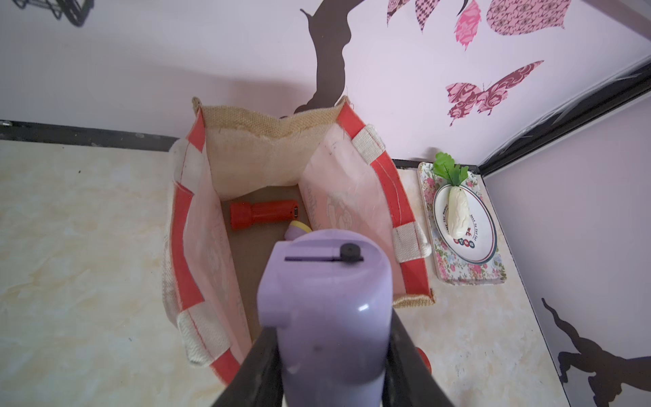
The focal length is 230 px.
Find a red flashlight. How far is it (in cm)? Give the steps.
Position in the image: (276, 211)
Opposite edges: (230, 216), (298, 211)
Span in the image = √((298 − 230)² + (216 − 211)²) = 68 px
True span ≈ 11.6 cm
Depth = focal length × true span ÷ span in the image = 230 × 11.6 ÷ 68 = 39.2 cm
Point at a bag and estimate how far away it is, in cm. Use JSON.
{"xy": [245, 156], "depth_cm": 28.4}
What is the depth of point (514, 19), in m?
0.356
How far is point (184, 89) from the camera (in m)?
0.364
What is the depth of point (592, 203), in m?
0.550
